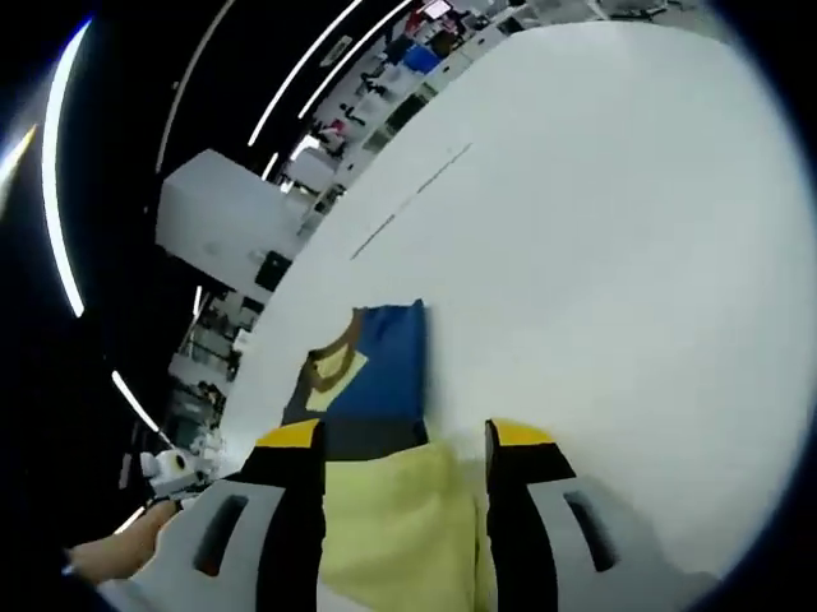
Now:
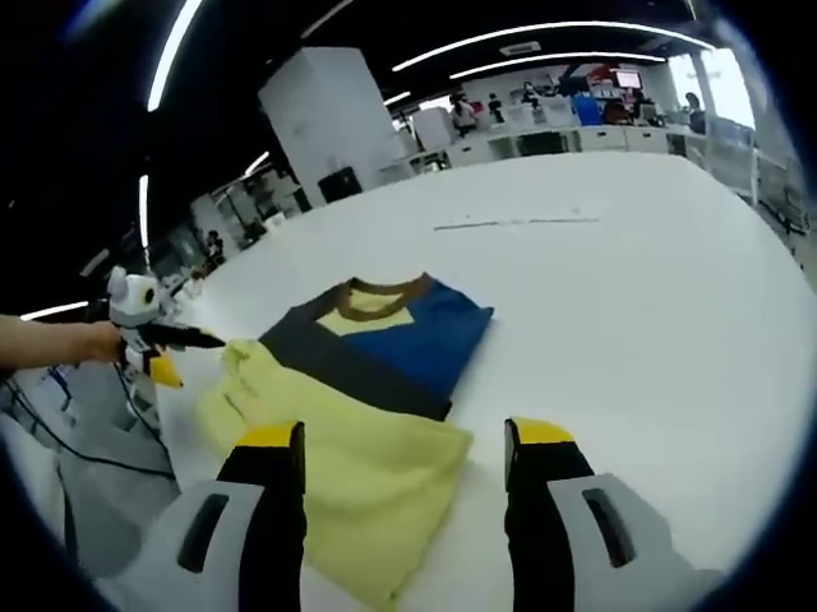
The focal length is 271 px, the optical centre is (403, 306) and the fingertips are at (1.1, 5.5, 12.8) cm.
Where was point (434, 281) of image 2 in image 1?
[364, 310]
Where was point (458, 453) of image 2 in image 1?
[448, 470]
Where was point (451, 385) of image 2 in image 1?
[417, 399]
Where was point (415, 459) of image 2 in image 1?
[416, 494]
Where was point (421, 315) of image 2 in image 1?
[370, 349]
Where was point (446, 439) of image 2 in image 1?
[434, 461]
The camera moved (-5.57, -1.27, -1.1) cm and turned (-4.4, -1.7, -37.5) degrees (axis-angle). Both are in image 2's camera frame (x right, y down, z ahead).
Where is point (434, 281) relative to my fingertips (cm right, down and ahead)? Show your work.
Match in image 1: (364, 310)
Lens distortion: small
With the camera's turn undone = (364, 310) rotated by (4.4, 1.7, 37.5) degrees = (384, 269)
Shift in x = 384 − 434 = -50 px
Pixels from centre = 384 − 403 = -19 px
Depth = (focal length × move right − pixels from centre × move ahead) ÷ shift = (271 × (-5.57) − (-19) × (-1.1)) ÷ (-50) = (-1509.47 − 20.9) ÷ (-50) = -1530.37 ÷ (-50) = 30.6 cm
Right of the camera = (x − centre x) × depth ÷ focal length = (434 − 403) × 30.6 ÷ 271 = 3.5 cm
Down from the camera = (y − centre y) × depth ÷ focal length = (281 − 306) × 30.6 ÷ 271 = -2.8 cm
Offset = (right, down, depth) − fingertips = (3.5, -2.8, 30.6) − (1.1, 5.5, 12.8) = (2.4, -8.3, 17.8) cm
If I closed now, would that point be between the fingertips? no
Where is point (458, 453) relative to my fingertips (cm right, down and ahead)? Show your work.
Match in image 1: (448, 470)
Lens distortion: too large to triangulate
Depth ≈ 14.4 cm
Right of the camera ≈ 3.3 cm
Down from the camera ≈ 8.9 cm
Offset = (right, down, depth) − fingertips = (3.3, 8.9, 14.4) − (1.1, 5.5, 12.8) = (2.2, 3.4, 1.6) cm
If I closed now, would that point be between the fingertips? no
